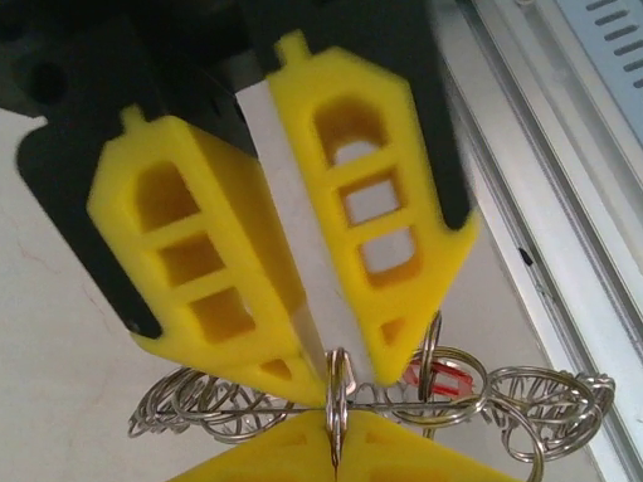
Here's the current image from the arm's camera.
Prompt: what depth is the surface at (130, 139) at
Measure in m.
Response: Seen from the camera, the surface at (130, 139) lies at a depth of 0.08 m.

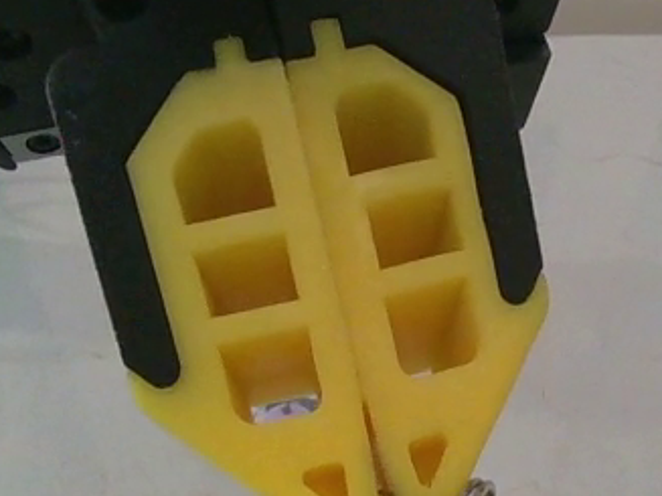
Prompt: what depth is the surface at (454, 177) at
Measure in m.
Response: Seen from the camera, the surface at (454, 177) lies at a depth of 0.09 m.

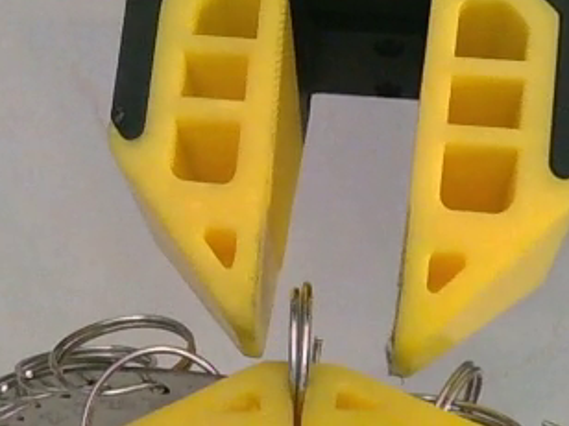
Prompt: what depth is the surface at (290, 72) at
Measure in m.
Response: Seen from the camera, the surface at (290, 72) lies at a depth of 0.13 m.

